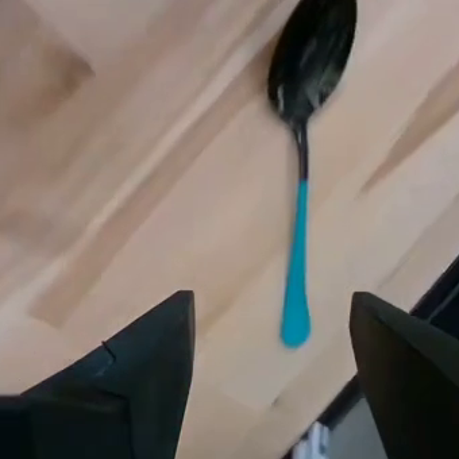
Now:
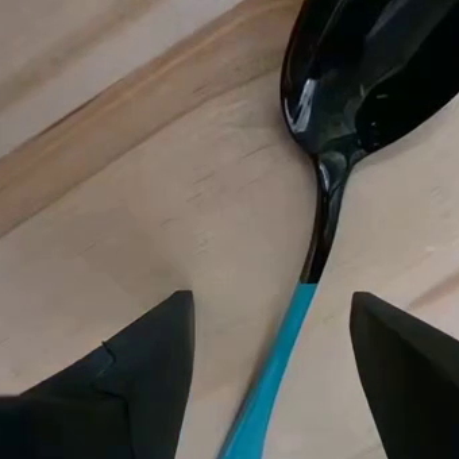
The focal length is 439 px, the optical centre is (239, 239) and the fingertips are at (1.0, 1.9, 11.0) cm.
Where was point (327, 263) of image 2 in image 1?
[309, 171]
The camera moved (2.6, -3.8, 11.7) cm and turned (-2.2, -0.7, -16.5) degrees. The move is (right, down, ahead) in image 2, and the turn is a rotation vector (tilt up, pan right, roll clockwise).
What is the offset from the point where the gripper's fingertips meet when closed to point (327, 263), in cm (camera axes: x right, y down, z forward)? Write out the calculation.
Match in image 1: (309, 171)
Lens distortion: small
Corrected for the turn = (309, 171) rotated by (2.2, 0.7, 16.5) degrees = (334, 177)
Disparity in y = 177 − 263 = -86 px
Pixels from centre = 177 − 239 = -62 px
Depth = (focal length × move down − pixels from centre × move ahead) ÷ disparity = (439 × (-3.8) − (-62) × 11.7) ÷ (-86) = (-1668.2 − (-725.4)) ÷ (-86) = -942.8 ÷ (-86) = 11.0 cm
Right of the camera = (x − centre x) × depth ÷ focal length = (327 − 239) × 11.0 ÷ 439 = 2.2 cm
Down from the camera = (y − centre y) × depth ÷ focal length = (263 − 239) × 11.0 ÷ 439 = 0.6 cm
From the fingertips = (right, down, depth) − fingertips = (2.2, 0.6, 11.0) − (1.0, 1.9, 11.0) = (1.2, -1.3, 0.0) cm
Between the fingers? maybe
